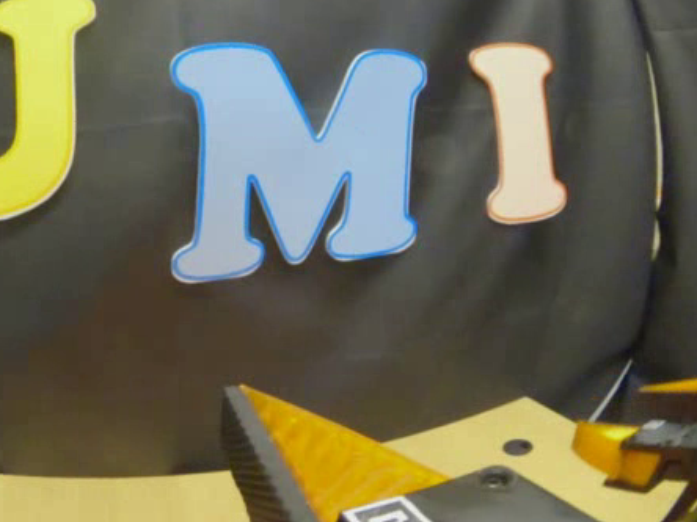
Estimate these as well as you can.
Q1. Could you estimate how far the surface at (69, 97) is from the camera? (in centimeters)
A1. roughly 52.7 centimeters

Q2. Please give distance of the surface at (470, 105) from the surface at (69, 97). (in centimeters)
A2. roughly 60.4 centimeters

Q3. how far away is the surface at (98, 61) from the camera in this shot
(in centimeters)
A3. roughly 54.6 centimeters

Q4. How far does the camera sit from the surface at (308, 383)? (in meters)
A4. roughly 0.712 meters

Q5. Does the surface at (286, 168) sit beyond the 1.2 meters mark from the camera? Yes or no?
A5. no

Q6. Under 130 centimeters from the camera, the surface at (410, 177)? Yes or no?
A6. yes

